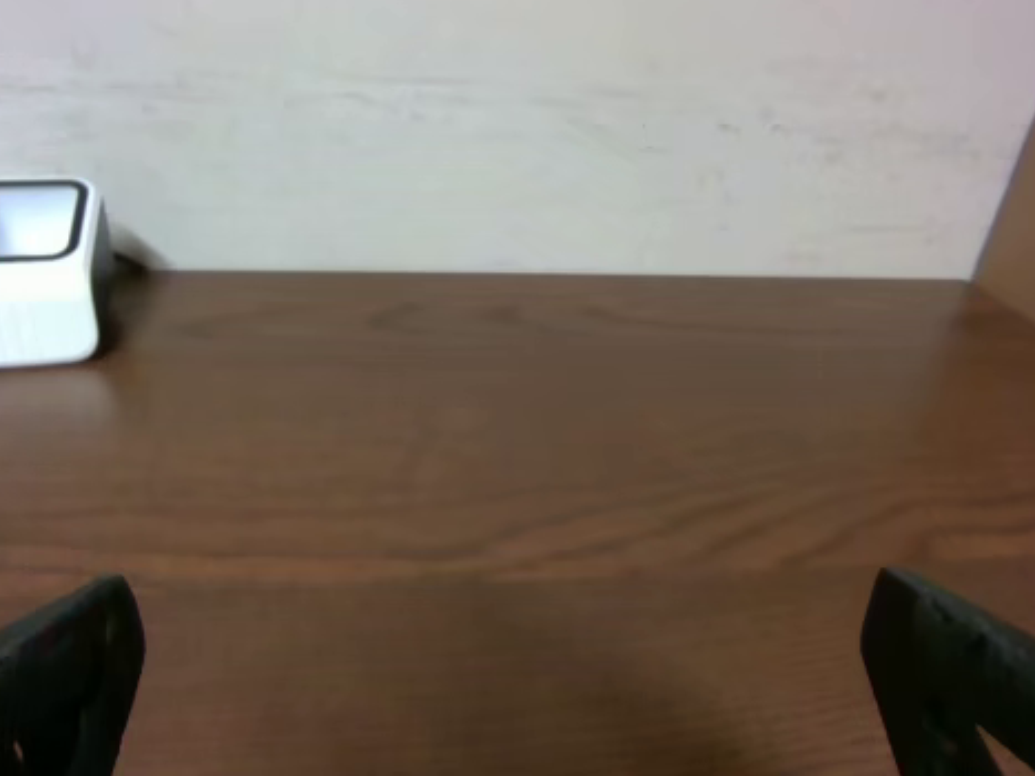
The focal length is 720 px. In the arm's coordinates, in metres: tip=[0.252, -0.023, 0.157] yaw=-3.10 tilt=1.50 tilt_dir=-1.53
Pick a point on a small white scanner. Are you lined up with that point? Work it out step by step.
Small white scanner: pixel (21, 269)
Going straight down, the gripper lands: below the image
Error right in the image ≈ -0.278 m
Error up in the image ≈ 0.335 m
Image right, in the arm's axes = (cos(yaw), sin(yaw)) = (cos(-3.10), sin(-3.10)) = (-0.999, -0.042)
Image up, in the arm's axes = (-sin(yaw), cos(yaw)) = (0.042, -0.999)
Move = error right · image right + error up · image up = -0.278 · (-0.999, -0.042) + 0.335 · (0.042, -0.999) = (0.292, -0.323) m
Goal = tip + move = (0.252, -0.023) + (0.292, -0.323) = (0.544, -0.346) m
Distance to move = √(0.292² + (-0.323)²) = 0.435 m
Lined up (within 0.02 m)? 0.435 ≥ 0.02, so no
